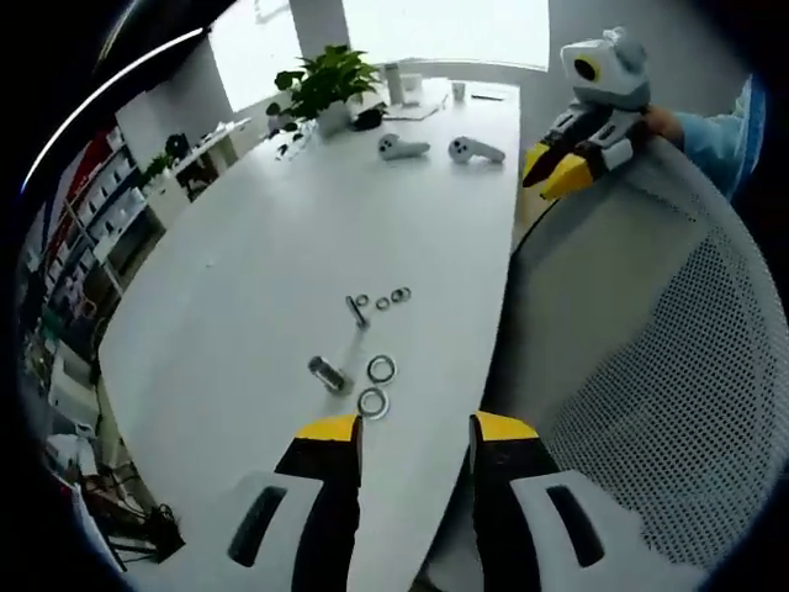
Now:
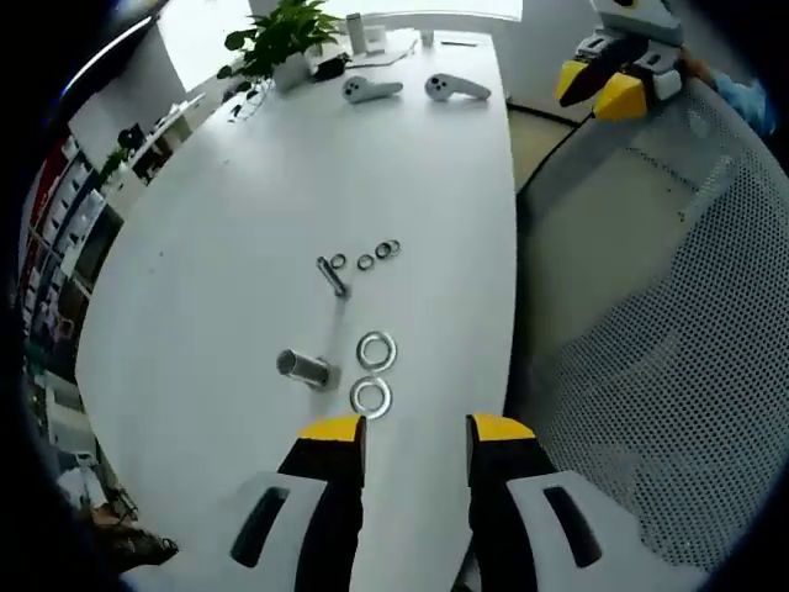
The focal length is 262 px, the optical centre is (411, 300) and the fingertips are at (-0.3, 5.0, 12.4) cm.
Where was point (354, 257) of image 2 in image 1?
[374, 298]
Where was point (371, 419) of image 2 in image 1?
[372, 420]
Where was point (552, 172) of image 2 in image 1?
[543, 231]
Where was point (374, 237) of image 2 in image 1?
[391, 284]
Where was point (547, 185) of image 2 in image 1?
[537, 243]
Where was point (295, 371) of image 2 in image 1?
[321, 372]
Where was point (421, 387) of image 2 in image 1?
[413, 400]
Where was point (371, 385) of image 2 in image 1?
[375, 394]
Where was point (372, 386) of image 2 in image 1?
[376, 395]
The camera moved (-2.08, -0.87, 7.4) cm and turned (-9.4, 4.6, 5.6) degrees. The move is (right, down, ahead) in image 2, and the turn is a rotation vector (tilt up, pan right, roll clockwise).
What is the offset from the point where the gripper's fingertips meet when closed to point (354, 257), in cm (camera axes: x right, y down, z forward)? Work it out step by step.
Same point in image 1: (374, 298)
Lens distortion: small
Corrected for the turn = (374, 298) rotated by (9.4, -4.6, -5.6) degrees = (349, 259)
Parallax in x = 349 - 354 = -5 px, too small to triangulate
Depth ≈ 27.0 cm
Right of the camera ≈ -6.0 cm
Down from the camera ≈ -4.6 cm
From the fingertips = (right, down, depth) - fingertips = (-6.0, -4.6, 27.0) - (-0.3, 5.0, 12.4) = (-5.7, -9.6, 14.6) cm
Would the fingertips close on that exact spot? no
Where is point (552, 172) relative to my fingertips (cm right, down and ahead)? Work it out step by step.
Same point in image 1: (543, 231)
Lens distortion: too large to triangulate
Depth ≈ 22.8 cm
Right of the camera ≈ 15.3 cm
Down from the camera ≈ -13.9 cm
From the fingertips = (right, down, depth) - fingertips = (15.3, -13.9, 22.8) - (-0.3, 5.0, 12.4) = (15.6, -18.9, 10.4) cm
Would the fingertips close on that exact spot? no
